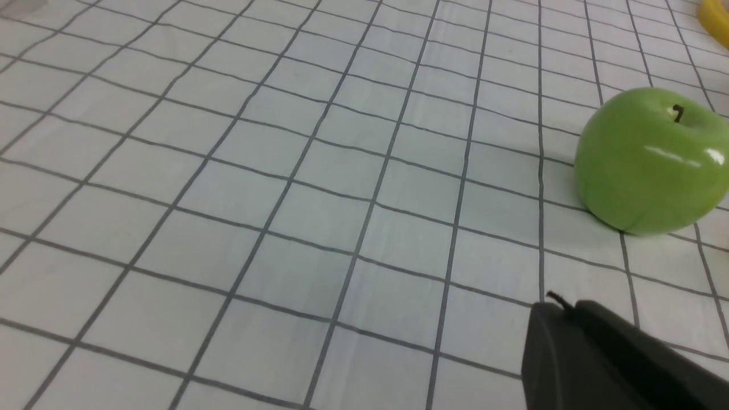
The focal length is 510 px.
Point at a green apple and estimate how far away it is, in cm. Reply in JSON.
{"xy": [651, 164], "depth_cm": 26.3}
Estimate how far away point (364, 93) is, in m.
0.35
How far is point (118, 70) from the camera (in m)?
0.32
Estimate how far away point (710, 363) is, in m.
0.25
